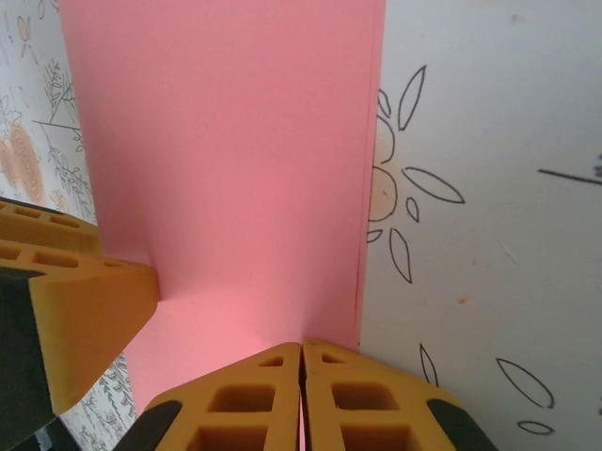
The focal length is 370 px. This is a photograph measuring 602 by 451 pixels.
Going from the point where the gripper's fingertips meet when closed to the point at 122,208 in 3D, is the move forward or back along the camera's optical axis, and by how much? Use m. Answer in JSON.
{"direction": "forward", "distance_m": 0.026}

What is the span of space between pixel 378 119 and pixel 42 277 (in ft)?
0.261

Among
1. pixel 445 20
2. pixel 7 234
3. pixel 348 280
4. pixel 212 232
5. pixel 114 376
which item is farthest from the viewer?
pixel 114 376

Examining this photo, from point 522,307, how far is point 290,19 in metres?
0.064

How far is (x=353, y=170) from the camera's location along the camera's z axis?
0.070 metres

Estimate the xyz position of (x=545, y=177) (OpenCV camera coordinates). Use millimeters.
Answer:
(34, -7, 51)

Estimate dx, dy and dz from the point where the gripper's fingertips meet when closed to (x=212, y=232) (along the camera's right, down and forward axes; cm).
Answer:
(-2.5, -3.2, 0.6)

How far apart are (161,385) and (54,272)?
7.5 centimetres

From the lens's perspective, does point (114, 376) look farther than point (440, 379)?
Yes

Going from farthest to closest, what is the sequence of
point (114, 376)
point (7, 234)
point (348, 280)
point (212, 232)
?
1. point (114, 376)
2. point (7, 234)
3. point (212, 232)
4. point (348, 280)

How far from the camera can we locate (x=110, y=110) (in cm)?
11.0

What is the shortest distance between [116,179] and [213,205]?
4.3cm

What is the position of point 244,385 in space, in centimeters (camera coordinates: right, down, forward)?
(-1.1, 3.1, 7.2)

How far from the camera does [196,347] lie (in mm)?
119

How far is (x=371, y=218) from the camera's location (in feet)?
0.231

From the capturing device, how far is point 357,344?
0.266 ft

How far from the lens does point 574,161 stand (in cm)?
4.8

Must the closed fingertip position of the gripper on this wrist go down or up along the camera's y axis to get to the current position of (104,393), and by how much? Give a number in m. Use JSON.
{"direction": "down", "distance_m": 0.071}

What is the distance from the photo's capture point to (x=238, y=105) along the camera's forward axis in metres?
0.082

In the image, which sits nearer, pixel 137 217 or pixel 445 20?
pixel 445 20

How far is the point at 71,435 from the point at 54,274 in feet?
1.144

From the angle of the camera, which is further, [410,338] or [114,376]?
[114,376]

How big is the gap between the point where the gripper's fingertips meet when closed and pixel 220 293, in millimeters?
30

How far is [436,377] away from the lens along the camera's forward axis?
7.1 centimetres

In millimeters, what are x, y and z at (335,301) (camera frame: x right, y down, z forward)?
(7, 17, 81)

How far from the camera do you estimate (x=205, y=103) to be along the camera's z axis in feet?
0.287

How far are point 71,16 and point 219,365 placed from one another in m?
0.115
